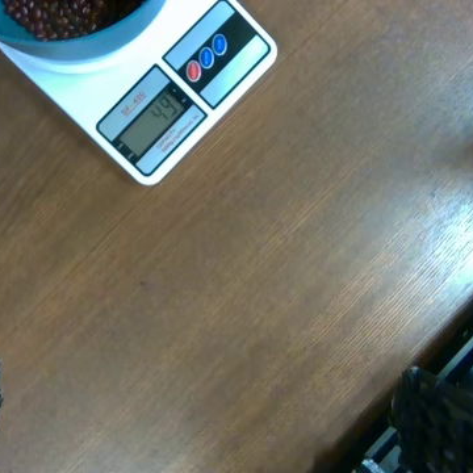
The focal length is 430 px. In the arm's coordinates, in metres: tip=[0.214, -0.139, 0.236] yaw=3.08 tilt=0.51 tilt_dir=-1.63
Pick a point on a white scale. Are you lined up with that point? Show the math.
White scale: at (178, 105)
Where the gripper would land: (203, 295)
Gap right in the image ≈ -0.020 m
Gap up in the image ≈ 0.147 m
Image right, in the arm's axes = (cos(yaw), sin(yaw)) = (cos(3.08), sin(3.08)) = (-0.998, 0.062)
Image up, in the arm's axes = (-sin(yaw), cos(yaw)) = (-0.062, -0.998)
Move = gap right × image right + gap up × image up = -0.020 × (-0.998, 0.062) + 0.147 × (-0.062, -0.998) = (0.011, -0.148) m
New position = tip + move = (0.214, -0.139) + (0.011, -0.148) = (0.225, -0.287) m
Length of the move = √(0.011² + (-0.148)²) = 0.148 m
Lined up (within 0.02 m)? 0.148 ≥ 0.02, so no
